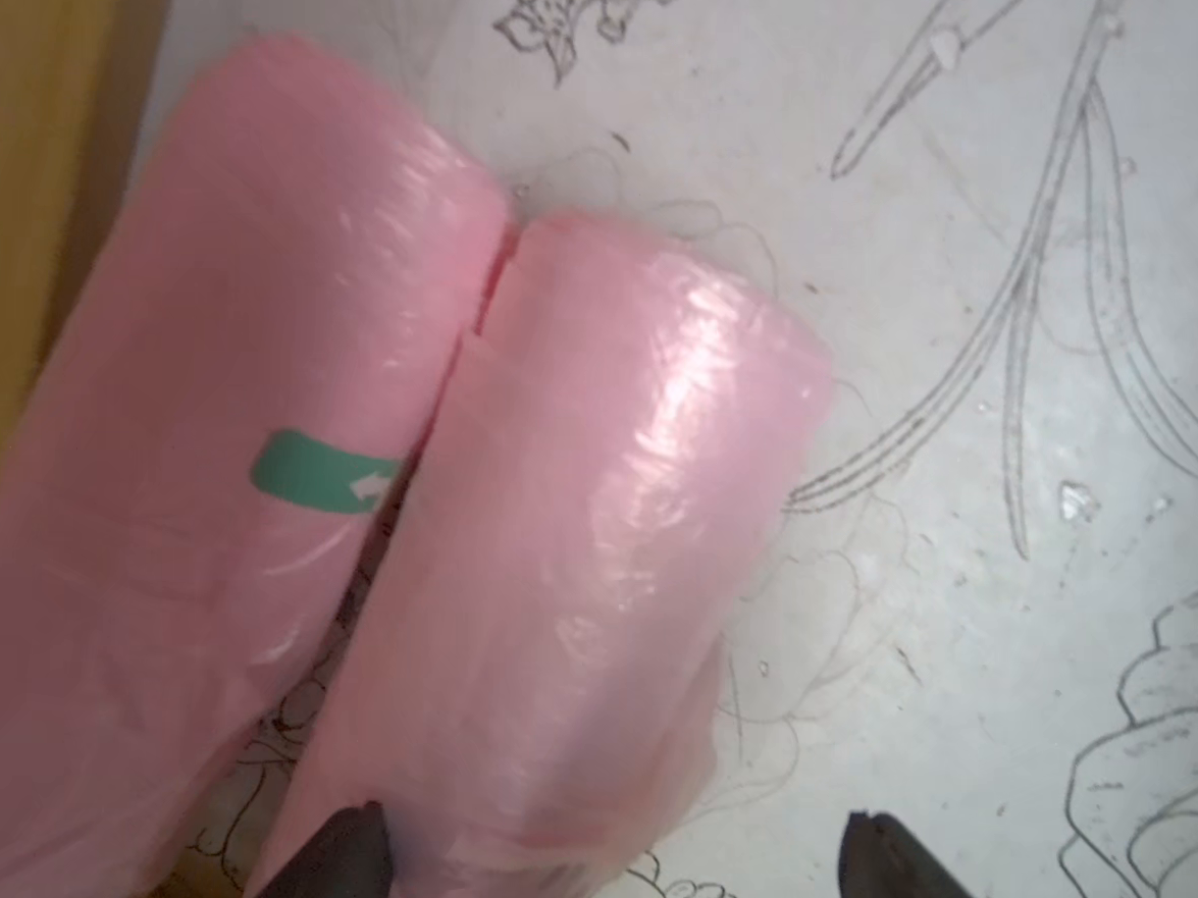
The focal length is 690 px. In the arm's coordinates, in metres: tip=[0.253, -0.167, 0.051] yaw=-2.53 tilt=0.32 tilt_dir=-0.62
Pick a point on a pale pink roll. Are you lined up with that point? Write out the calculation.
Pale pink roll: pixel (525, 688)
Spot straight below the gripper: (623, 829)
Offset right in the picture ≈ -0.013 m
Offset up in the picture ≈ 0.022 m
Picture right, in the arm's axes = (cos(yaw), sin(yaw)) = (cos(-2.53), sin(-2.53)) = (-0.819, -0.574)
Picture up, in the arm's axes = (-sin(yaw), cos(yaw)) = (0.574, -0.819)
Move = offset right · picture right + offset up · picture up = -0.013 · (-0.819, -0.574) + 0.022 · (0.574, -0.819) = (0.023, -0.011) m
Goal = tip + move = (0.253, -0.167) + (0.023, -0.011) = (0.276, -0.178) m
Distance to move = √(0.023² + (-0.011)²) = 0.025 m
Lined up (within 0.02 m)? 0.025 ≥ 0.02, so no
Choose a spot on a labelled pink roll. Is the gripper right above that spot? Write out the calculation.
Labelled pink roll: pixel (124, 620)
Spot straight below the gripper: (623, 829)
Offset right in the picture ≈ -0.072 m
Offset up in the picture ≈ 0.028 m
Picture right, in the arm's axes = (cos(yaw), sin(yaw)) = (cos(-2.53), sin(-2.53)) = (-0.819, -0.574)
Picture up, in the arm's axes = (-sin(yaw), cos(yaw)) = (0.574, -0.819)
Move = offset right · picture right + offset up · picture up = -0.072 · (-0.819, -0.574) + 0.028 · (0.574, -0.819) = (0.075, 0.018) m
Goal = tip + move = (0.253, -0.167) + (0.075, 0.018) = (0.328, -0.149) m
Distance to move = √(0.075² + 0.018²) = 0.077 m
Lined up (within 0.02 m)? 0.077 ≥ 0.02, so no
